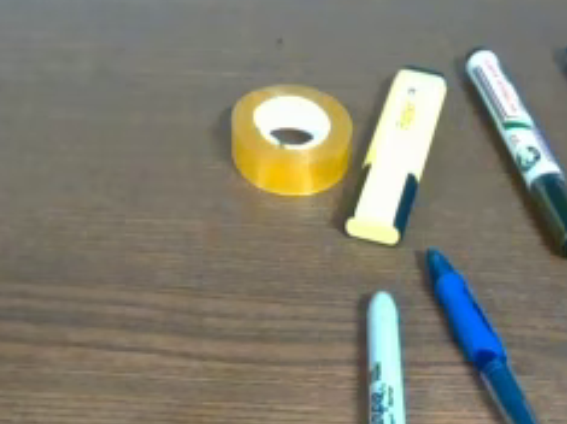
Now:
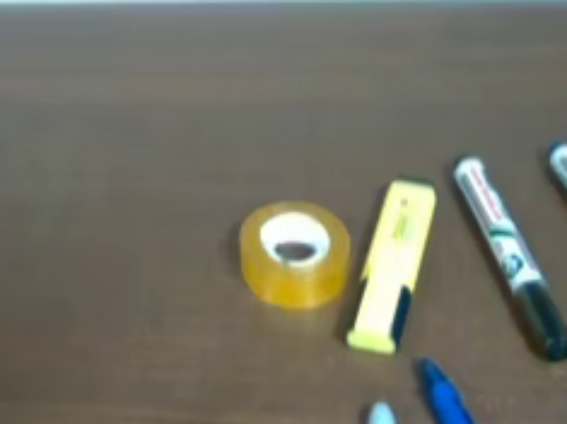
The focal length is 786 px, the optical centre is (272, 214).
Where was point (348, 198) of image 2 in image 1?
[350, 84]
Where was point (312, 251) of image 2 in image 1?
[310, 136]
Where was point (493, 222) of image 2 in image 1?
[508, 115]
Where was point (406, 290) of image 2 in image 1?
[412, 179]
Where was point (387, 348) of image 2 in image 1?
[390, 237]
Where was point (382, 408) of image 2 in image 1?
[383, 299]
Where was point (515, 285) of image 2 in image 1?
[530, 178]
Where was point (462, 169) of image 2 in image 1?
[474, 61]
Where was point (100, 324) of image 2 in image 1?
[77, 204]
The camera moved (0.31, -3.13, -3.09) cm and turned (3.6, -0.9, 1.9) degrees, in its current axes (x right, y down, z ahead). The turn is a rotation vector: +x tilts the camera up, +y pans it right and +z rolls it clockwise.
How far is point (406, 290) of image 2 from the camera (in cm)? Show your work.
Same point in image 1: (412, 179)
Lens distortion: small
Corrected for the turn = (412, 179) rotated by (-3.6, 0.9, -1.9) degrees = (424, 224)
Shift in y = 224 − 290 = -66 px
Pixels from centre = 224 − 214 = 10 px
Depth = (focal length × move down − pixels from centre × move ahead) / shift = (786 × (-3.13) − 10 × (-3.09)) / (-66) = (-2460.18 − (-30.9)) / (-66) = -2429.28 / (-66) = 36.8 cm
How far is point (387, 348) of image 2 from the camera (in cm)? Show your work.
Same point in image 1: (390, 237)
Lens distortion: small
Corrected for the turn = (390, 237) rotated by (-3.6, 0.9, -1.9) degrees = (405, 283)
Shift in y = 283 − 348 = -65 px
Pixels from centre = 283 − 214 = 69 px
Depth = (focal length × move down − pixels from centre × move ahead) / shift = (786 × (-3.13) − 69 × (-3.09)) / (-65) = (-2460.18 − (-213.21)) / (-65) = -2246.97 / (-65) = 34.6 cm
